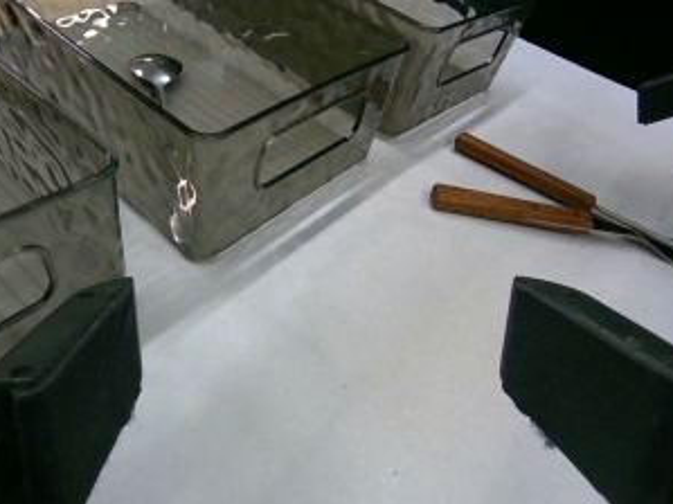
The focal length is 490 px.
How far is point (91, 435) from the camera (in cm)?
7.6
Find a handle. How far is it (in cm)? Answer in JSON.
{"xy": [453, 199], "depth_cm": 29.5}
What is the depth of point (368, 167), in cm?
31.9
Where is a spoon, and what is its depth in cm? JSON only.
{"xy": [151, 66], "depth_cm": 34.2}
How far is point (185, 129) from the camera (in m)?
0.19
